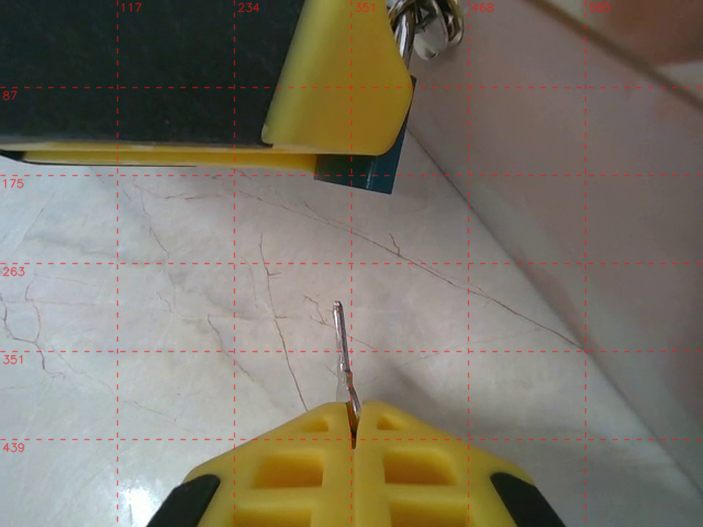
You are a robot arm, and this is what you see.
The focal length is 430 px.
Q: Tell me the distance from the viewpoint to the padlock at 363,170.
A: 84 mm.
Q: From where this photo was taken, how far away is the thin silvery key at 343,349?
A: 115 mm.
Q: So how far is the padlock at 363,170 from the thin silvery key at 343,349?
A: 51 mm.
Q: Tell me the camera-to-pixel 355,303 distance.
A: 121 mm.
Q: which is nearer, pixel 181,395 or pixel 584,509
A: Pixel 584,509.
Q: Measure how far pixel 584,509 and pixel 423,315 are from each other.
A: 54 mm.
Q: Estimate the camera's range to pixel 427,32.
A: 93 mm.
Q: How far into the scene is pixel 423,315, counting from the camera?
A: 115 mm.
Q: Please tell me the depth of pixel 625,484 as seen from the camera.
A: 88 mm.
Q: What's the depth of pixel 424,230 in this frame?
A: 128 mm.
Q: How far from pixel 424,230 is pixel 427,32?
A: 54 mm.
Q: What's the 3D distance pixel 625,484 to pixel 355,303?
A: 73 mm.
